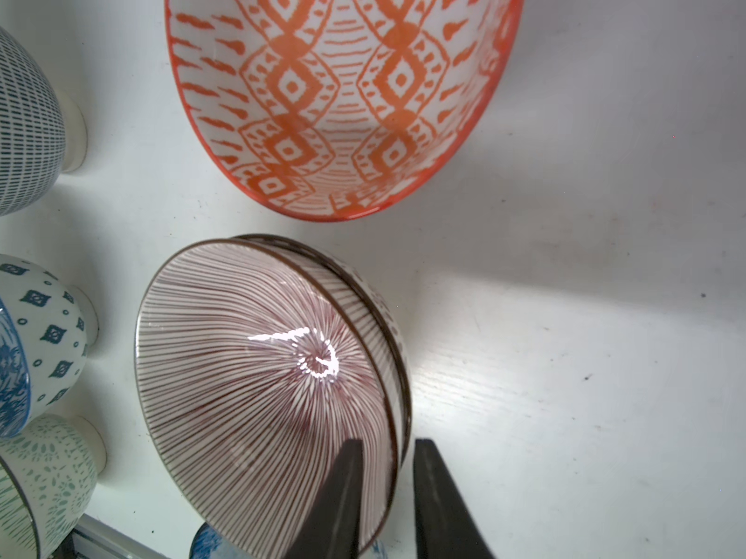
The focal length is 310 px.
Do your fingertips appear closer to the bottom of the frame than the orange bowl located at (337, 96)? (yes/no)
yes
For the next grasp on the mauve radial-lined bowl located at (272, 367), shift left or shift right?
left
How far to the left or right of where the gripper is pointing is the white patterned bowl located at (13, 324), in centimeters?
20.6 to the left
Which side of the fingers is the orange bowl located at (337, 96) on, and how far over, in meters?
0.021 to the left
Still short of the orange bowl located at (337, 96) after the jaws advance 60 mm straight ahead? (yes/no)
yes
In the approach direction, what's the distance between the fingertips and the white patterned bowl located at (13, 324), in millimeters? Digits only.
81
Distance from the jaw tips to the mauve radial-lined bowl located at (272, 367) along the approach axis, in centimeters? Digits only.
5.4
